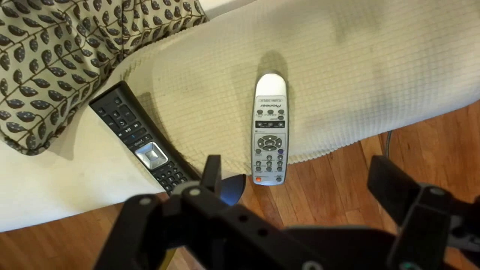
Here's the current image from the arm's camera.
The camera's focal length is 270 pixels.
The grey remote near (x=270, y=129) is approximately 4.4 centimeters in width.
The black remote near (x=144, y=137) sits 33.8 centimeters from the camera.
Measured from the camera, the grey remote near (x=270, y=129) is 33.0 centimeters away.
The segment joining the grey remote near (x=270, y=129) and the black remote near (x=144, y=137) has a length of 15.5 centimeters.
